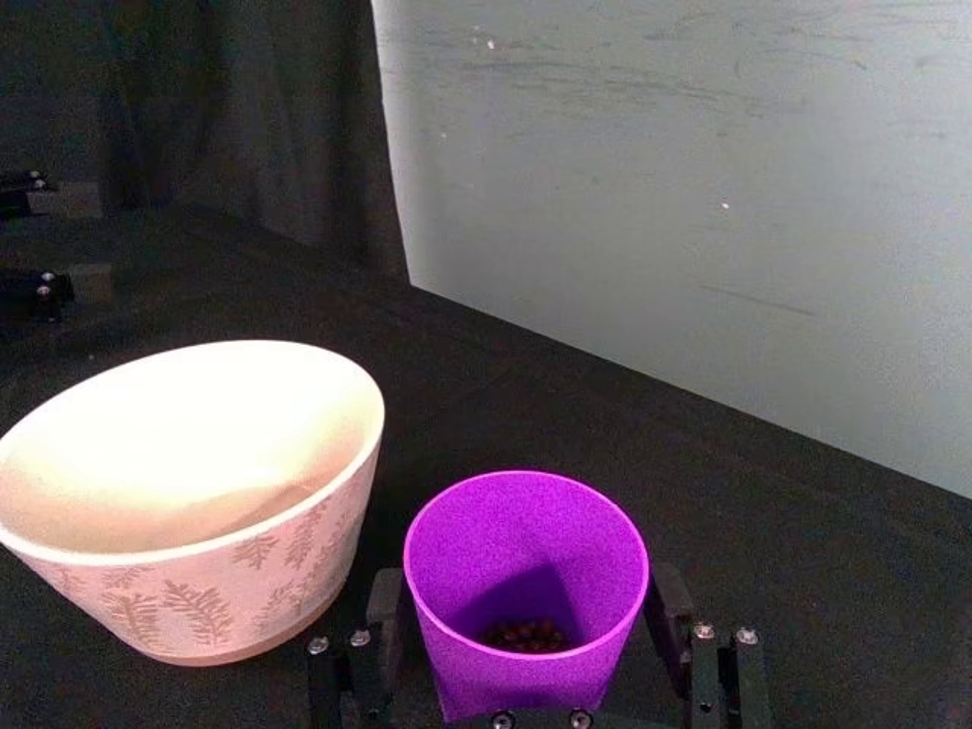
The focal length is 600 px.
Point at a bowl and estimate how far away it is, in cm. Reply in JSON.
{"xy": [199, 583], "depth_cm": 17.4}
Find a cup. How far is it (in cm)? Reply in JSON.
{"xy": [524, 567], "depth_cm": 20.1}
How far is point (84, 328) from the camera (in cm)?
47.8
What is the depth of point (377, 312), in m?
0.49
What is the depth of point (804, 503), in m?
0.29
